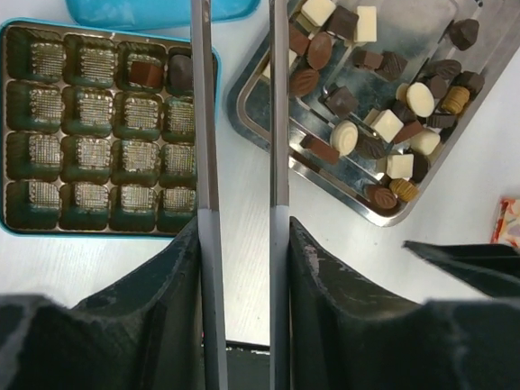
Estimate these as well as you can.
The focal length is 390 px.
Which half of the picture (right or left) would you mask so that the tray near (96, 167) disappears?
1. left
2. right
1. left
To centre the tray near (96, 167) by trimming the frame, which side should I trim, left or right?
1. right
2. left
1. right
